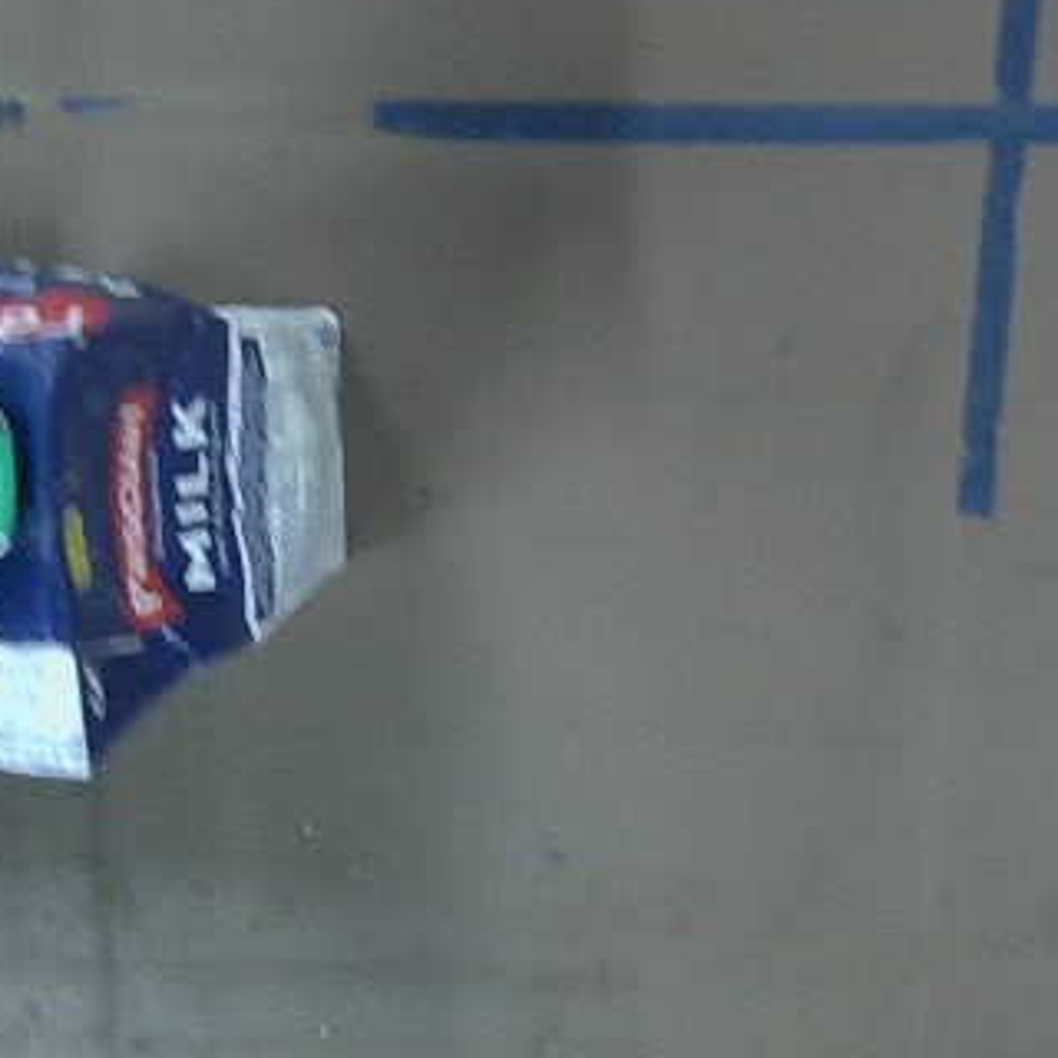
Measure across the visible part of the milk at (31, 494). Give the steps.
Physical size: about 8.5 cm
Opposite edges: (31, 266), (31, 775)
Size in the image = 775 - 266 = 509 px
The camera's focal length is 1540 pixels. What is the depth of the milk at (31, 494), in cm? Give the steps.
Distance = focal length * physical size / size in the image = 1540 * 8.5 / 509 = 25.7 cm
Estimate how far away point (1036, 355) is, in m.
0.413
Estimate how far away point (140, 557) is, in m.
0.265
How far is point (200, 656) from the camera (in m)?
0.287
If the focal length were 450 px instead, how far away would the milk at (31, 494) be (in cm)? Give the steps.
Distance = focal length * physical size / size in the image = 450 * 8.5 / 509 = 7.5 cm
